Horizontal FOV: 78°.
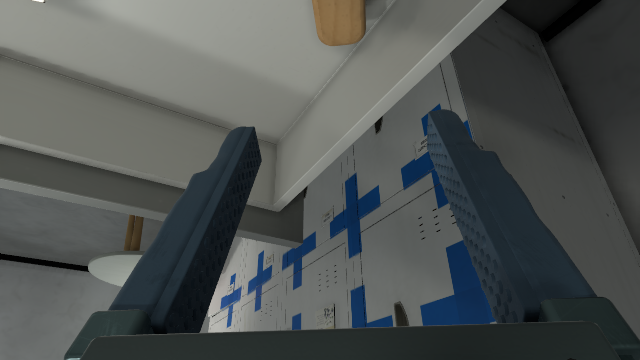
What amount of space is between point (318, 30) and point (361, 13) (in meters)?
0.033

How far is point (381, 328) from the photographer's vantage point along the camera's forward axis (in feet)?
0.203

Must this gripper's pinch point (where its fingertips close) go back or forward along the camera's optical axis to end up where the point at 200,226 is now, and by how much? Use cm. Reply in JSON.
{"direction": "back", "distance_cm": 5.8}

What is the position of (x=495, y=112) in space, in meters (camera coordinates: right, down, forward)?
(0.313, -0.120, 0.704)

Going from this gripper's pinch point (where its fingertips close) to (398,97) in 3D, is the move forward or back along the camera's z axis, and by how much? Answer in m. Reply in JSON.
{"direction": "forward", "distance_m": 0.112}

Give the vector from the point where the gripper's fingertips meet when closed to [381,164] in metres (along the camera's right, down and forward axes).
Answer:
(0.119, -0.014, 0.657)

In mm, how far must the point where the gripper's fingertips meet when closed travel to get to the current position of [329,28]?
146

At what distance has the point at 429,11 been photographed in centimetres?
25.7

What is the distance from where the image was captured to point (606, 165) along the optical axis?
845 mm

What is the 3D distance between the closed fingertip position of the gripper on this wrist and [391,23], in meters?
0.170

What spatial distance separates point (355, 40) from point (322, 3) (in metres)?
0.039

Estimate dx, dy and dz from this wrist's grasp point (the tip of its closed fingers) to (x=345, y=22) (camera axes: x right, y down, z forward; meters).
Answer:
(0.009, -0.093, 0.111)

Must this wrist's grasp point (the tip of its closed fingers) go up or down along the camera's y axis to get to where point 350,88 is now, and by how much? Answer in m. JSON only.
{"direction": "up", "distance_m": 0.058}

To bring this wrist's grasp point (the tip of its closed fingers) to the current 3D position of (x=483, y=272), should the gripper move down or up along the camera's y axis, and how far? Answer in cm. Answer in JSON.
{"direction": "down", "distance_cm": 4.1}

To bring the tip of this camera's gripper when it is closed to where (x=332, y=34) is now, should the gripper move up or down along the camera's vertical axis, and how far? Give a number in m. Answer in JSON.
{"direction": "up", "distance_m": 0.087}

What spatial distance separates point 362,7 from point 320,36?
0.121ft

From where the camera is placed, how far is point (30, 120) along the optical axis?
1.080 ft

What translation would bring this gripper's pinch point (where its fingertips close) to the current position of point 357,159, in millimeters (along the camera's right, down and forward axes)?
(78, -29, 748)

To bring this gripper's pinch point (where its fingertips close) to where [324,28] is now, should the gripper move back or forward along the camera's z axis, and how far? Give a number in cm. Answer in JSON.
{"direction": "forward", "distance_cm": 11.5}

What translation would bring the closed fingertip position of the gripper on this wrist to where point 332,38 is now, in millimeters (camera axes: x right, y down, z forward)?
(0, -85, 122)
